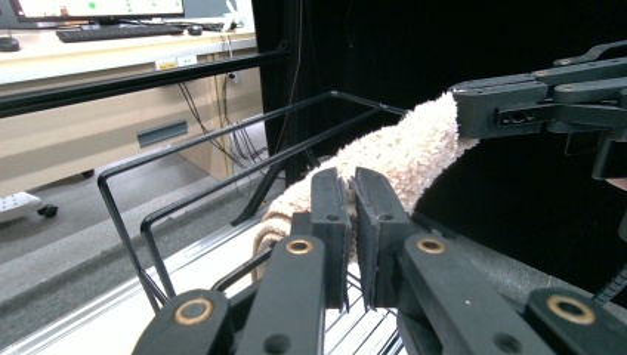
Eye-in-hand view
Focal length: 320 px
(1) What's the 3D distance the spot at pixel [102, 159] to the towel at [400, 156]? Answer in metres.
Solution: 1.373 metres.
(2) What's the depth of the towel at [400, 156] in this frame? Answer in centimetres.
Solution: 14.7 centimetres.
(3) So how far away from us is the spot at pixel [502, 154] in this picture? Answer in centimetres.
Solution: 104.5 centimetres.
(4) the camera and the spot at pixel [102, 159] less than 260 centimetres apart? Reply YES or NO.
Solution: YES.
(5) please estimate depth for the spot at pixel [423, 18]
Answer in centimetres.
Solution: 106.0 centimetres.
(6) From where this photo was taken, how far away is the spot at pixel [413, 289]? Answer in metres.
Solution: 0.065 metres.
